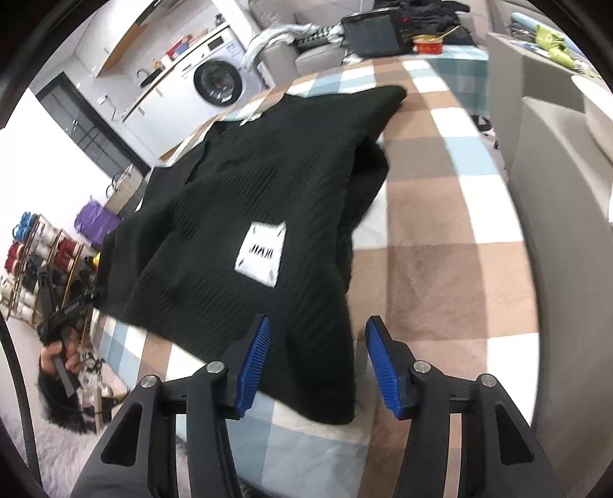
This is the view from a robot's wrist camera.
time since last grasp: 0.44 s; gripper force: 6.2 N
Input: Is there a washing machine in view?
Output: Yes, there is.
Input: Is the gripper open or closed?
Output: It's open.
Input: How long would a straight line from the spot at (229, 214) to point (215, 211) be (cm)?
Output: 2.4cm
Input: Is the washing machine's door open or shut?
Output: The washing machine's door is shut.
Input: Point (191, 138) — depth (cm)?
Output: 53.5cm
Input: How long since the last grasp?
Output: The last grasp was 0.44 s ago.
